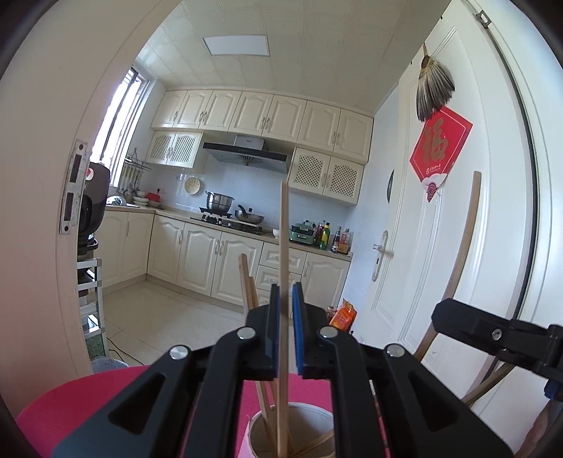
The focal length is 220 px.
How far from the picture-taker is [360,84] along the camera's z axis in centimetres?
151.9

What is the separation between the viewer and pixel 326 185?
6.990 ft

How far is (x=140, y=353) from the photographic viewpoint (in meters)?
0.956

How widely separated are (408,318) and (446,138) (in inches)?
24.34

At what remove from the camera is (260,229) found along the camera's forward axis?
7.075 ft

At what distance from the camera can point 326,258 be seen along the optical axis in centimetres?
191.4

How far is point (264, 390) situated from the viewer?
0.427 ft

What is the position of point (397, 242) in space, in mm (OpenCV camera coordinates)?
(481, 29, 837)

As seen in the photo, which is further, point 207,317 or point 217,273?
point 217,273

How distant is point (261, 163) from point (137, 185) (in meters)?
1.592

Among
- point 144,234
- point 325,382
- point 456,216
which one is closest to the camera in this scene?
point 325,382

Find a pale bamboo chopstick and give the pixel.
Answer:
(283,229)

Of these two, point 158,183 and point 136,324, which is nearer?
point 136,324

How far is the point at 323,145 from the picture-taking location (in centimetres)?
201.6

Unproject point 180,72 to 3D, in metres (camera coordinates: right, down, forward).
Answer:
(-1.165, -1.829, 1.704)

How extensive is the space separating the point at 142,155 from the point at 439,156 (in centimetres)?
287.0

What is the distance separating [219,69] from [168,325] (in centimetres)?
241.9

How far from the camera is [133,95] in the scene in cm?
168.2
